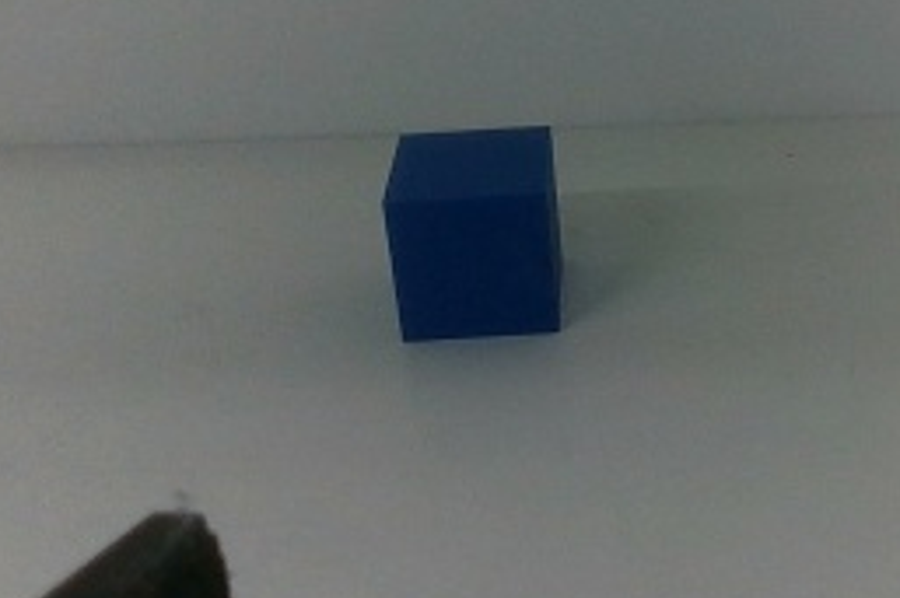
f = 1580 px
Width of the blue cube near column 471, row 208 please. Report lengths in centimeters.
The blue cube near column 471, row 208 measures 5.1 cm across.
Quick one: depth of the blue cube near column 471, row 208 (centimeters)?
The blue cube near column 471, row 208 is at a depth of 48.4 cm.
